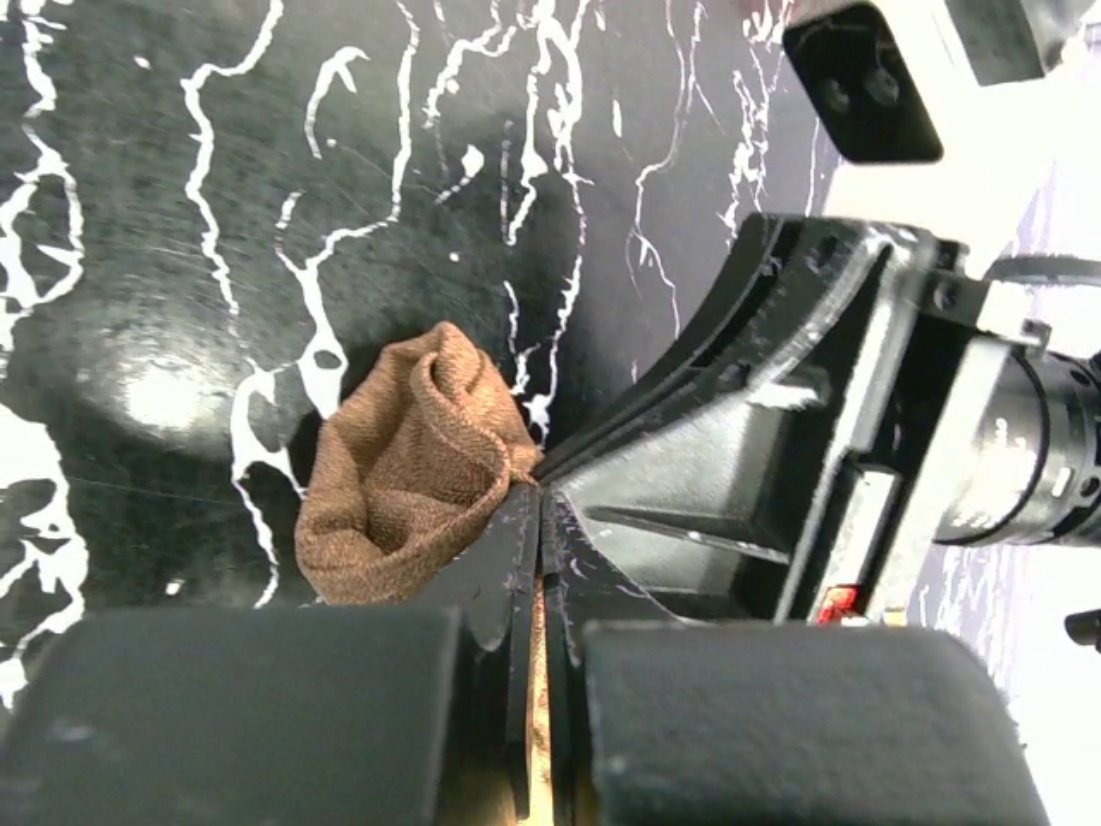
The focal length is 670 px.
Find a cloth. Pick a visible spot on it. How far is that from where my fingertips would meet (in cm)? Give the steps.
Where the fingertips would meet: pixel (544, 506), depth ≈ 14.9 cm
Cloth: pixel (422, 451), depth ≈ 15.0 cm
Forward = object depth − fingertip depth = 15.0 − 14.9 = 0.1 cm
Right of the fingertips ≈ -2.7 cm
Down from the fingertips ≈ -1.2 cm
Straight-line distance = √(forward² + right² + down²) = √(0.1² + (-2.7)² + (-1.2)²) = 3.0 cm
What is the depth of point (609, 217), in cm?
21.1
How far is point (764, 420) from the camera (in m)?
0.154
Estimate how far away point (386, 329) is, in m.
0.163
